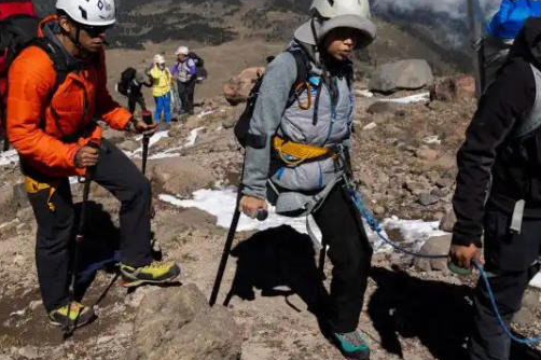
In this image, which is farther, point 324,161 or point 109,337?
point 109,337

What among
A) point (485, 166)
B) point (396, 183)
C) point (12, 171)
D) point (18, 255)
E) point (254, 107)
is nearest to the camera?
point (485, 166)

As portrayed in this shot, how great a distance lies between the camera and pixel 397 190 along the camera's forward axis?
394 inches

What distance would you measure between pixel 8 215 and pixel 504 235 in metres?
10.1

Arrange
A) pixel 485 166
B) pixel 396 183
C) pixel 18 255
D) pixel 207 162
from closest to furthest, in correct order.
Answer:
pixel 485 166 < pixel 18 255 < pixel 396 183 < pixel 207 162

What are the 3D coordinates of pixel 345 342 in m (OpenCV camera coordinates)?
(0.72, 1.52, 5.35)

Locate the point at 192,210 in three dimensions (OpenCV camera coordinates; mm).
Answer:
(-1309, 500, 9618)

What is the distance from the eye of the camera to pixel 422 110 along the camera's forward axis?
15.7 m

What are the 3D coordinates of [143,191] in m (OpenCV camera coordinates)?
(-1.41, 0.11, 6.37)

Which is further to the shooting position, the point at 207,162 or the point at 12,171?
the point at 12,171

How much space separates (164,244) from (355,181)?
13.5 feet

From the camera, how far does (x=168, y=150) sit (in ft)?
53.2

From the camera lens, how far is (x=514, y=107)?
3424 millimetres

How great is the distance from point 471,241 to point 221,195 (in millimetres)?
7290

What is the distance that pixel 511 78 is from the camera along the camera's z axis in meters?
3.41

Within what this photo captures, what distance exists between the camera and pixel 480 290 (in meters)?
4.20

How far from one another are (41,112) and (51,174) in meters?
0.73

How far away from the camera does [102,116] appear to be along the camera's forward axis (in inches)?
254

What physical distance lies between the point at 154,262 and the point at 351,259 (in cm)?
334

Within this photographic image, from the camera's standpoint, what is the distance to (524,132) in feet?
11.7

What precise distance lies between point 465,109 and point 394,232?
8.30 metres

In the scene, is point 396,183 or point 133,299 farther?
point 396,183

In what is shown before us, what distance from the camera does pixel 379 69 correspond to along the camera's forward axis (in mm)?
24993
